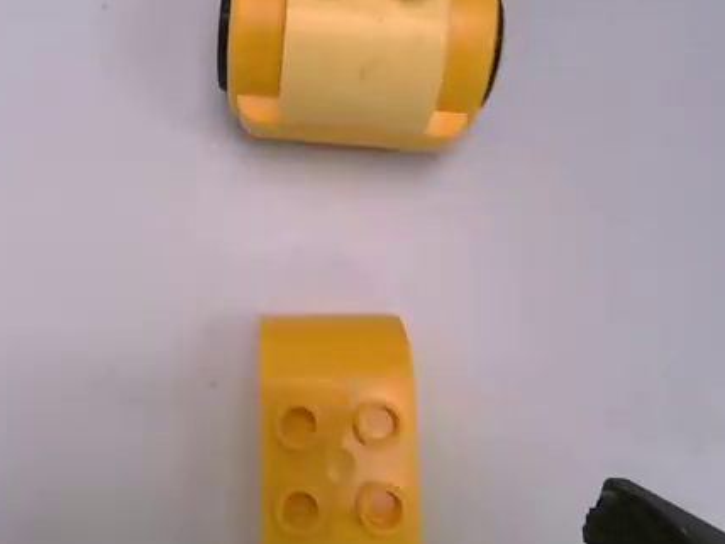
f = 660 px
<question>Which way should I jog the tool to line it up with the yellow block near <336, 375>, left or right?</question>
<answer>From what I can see, right.</answer>
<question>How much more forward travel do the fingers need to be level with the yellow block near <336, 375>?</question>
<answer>The yellow block near <336, 375>: 4.0 cm.</answer>
